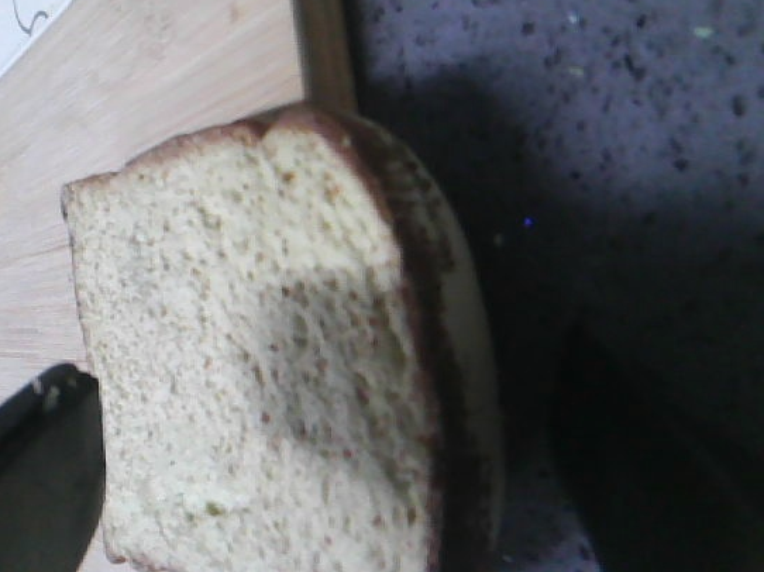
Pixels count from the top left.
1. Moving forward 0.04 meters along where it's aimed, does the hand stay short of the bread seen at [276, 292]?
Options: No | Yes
No
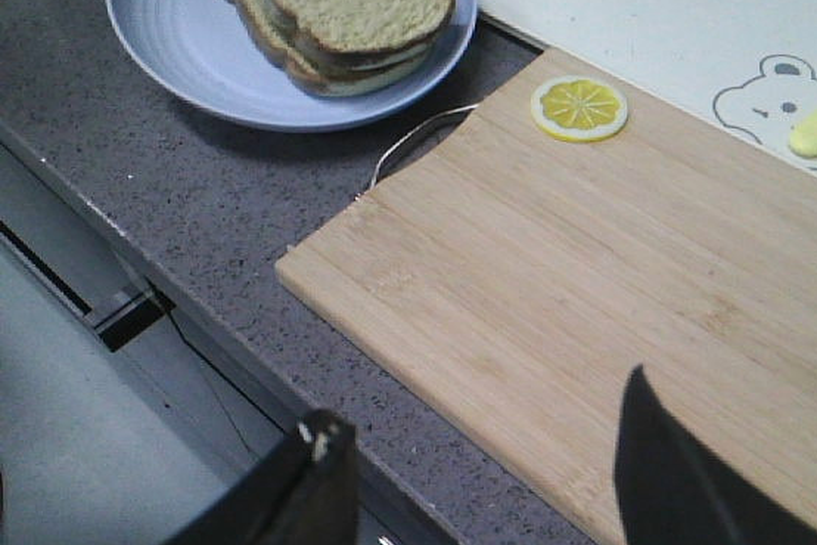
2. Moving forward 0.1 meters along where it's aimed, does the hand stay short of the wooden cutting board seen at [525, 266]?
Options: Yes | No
Yes
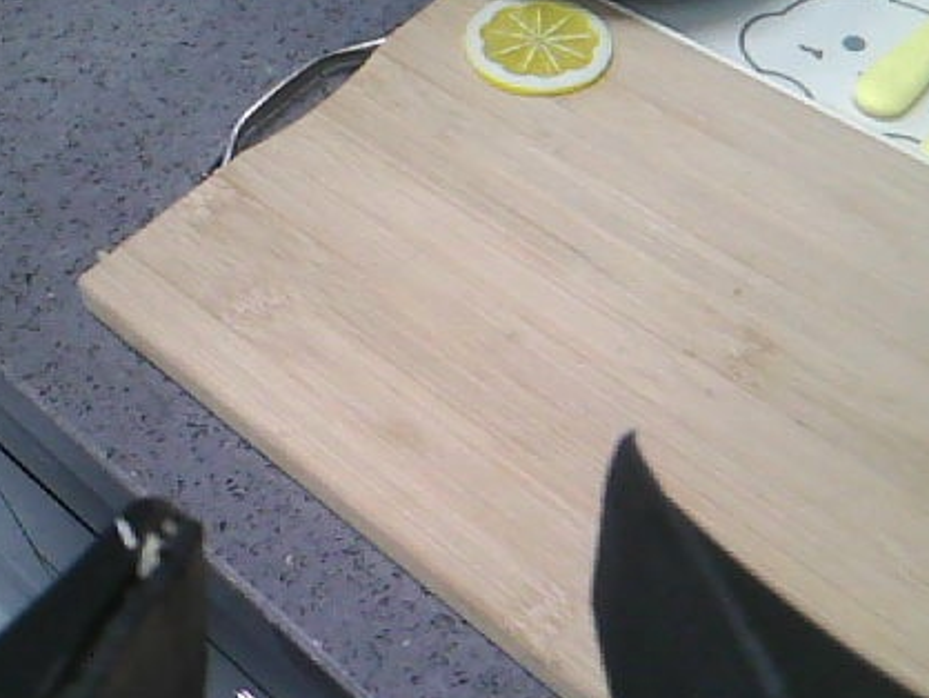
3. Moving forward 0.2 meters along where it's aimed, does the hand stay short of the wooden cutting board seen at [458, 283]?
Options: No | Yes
Yes
